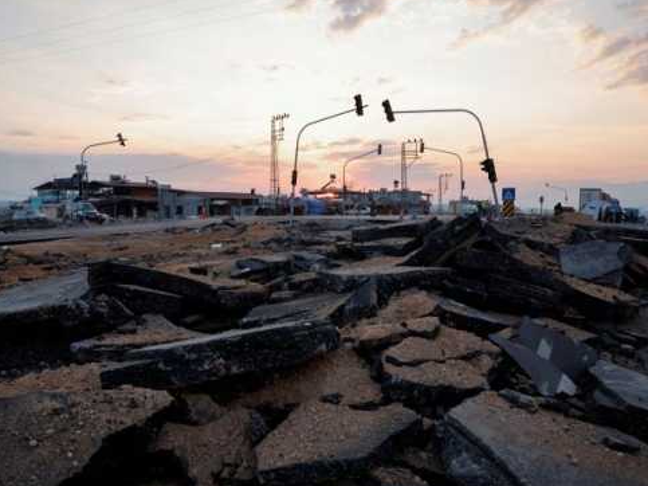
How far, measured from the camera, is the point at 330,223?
27197 millimetres

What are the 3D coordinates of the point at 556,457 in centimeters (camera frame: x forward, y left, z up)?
(248, -122, -113)

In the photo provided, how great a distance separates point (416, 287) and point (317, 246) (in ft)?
21.1

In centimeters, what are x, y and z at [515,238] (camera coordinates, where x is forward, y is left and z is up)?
(890, -361, 8)

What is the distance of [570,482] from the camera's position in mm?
2276

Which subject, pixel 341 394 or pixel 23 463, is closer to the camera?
pixel 23 463

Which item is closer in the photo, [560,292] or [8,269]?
[560,292]

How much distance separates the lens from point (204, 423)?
3.24 metres

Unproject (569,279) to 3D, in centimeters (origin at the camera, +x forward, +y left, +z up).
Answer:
(612, -318, -48)

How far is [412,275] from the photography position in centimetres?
577

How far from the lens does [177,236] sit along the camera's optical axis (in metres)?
18.9

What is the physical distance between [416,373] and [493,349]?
0.92m

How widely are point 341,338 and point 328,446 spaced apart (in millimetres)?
1583

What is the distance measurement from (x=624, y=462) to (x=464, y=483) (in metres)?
0.89

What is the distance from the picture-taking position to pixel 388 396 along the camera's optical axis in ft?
10.9

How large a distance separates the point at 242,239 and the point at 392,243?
908cm

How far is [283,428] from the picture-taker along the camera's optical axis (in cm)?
298

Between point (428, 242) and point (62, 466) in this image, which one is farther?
point (428, 242)

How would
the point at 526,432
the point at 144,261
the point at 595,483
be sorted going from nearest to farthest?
1. the point at 595,483
2. the point at 526,432
3. the point at 144,261

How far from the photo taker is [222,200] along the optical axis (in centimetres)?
7813

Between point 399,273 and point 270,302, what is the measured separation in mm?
1639

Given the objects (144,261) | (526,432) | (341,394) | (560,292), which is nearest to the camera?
(526,432)

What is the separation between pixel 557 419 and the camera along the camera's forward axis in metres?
2.96
